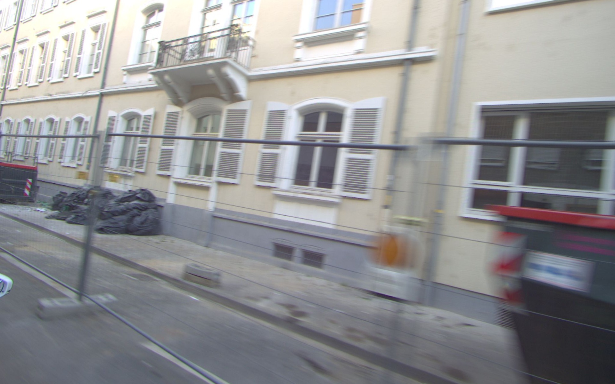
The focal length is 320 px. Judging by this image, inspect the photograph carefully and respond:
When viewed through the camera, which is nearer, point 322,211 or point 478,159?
point 478,159

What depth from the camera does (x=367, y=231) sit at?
22.0 ft

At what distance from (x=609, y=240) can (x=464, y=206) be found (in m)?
4.01

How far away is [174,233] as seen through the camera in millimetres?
9850

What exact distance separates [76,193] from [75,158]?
320cm

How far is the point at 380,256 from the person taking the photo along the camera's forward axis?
637 centimetres

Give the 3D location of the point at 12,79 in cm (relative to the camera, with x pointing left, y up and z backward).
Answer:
(1759, 692, -1873)

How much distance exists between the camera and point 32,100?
16574 millimetres

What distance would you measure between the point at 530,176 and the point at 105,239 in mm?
13230

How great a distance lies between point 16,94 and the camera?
18116mm

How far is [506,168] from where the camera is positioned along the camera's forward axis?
1112cm

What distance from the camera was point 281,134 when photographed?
319 inches

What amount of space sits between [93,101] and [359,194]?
505 inches

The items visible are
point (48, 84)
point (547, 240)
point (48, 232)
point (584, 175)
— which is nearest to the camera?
point (547, 240)

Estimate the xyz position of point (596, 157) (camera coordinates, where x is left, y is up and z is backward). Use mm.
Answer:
(-8608, 1229, -9462)

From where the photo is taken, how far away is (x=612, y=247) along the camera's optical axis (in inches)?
82.5

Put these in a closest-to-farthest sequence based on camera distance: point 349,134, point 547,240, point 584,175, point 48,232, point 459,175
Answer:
1. point 547,240
2. point 459,175
3. point 349,134
4. point 48,232
5. point 584,175

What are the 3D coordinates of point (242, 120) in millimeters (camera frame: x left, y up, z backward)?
(1846, 2162, -8835)

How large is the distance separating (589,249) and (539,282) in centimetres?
40

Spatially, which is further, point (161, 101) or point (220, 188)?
point (161, 101)

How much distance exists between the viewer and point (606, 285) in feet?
6.71

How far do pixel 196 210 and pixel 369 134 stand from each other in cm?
559

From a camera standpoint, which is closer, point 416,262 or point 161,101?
point 416,262
